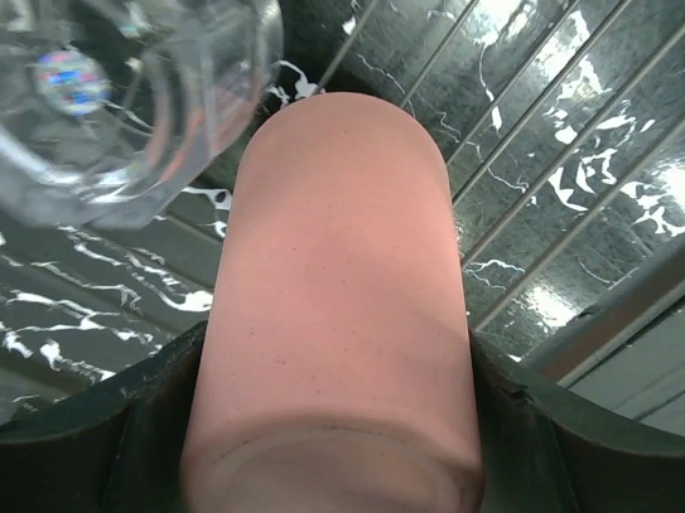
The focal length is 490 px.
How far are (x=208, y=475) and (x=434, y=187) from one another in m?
0.101

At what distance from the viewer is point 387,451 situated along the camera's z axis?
0.280 feet

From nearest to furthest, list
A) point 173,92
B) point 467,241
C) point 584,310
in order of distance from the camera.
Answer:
point 173,92, point 467,241, point 584,310

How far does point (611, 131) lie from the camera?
22.4 centimetres

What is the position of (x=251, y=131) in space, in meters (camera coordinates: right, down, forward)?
(-0.040, -0.055, 0.221)

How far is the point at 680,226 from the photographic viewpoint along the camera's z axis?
0.250 metres

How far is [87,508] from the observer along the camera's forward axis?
0.063m

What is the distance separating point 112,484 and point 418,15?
0.193 meters

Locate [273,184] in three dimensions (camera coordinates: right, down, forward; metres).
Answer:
(-0.019, -0.020, 0.136)

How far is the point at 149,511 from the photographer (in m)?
0.081

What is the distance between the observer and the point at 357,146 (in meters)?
0.142

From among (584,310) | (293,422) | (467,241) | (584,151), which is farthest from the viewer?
(584,310)

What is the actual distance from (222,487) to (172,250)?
0.595 ft

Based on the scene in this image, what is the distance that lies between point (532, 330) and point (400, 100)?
0.158 m

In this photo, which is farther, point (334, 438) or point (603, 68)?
point (603, 68)

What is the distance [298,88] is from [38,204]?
0.408 ft

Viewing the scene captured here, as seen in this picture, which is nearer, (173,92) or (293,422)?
(293,422)

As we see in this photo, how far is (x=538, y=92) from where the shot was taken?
214 mm

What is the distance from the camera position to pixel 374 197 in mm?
126

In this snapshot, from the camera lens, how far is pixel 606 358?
296 mm

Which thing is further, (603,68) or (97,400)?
(603,68)

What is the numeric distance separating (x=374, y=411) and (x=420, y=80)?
16.7cm

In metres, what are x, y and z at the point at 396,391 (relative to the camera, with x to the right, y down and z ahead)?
(0.010, 0.024, 0.086)
